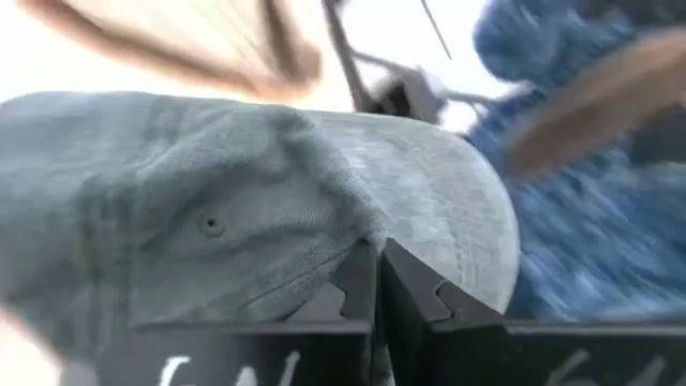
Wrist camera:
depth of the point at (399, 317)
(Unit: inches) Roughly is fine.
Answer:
3 inches
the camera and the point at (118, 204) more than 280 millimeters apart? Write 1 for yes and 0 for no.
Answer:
0
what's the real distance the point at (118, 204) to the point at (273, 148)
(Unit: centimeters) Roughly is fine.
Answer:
5 centimeters
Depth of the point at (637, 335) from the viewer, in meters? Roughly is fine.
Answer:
0.03 meters
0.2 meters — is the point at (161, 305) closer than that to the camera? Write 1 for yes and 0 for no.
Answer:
1
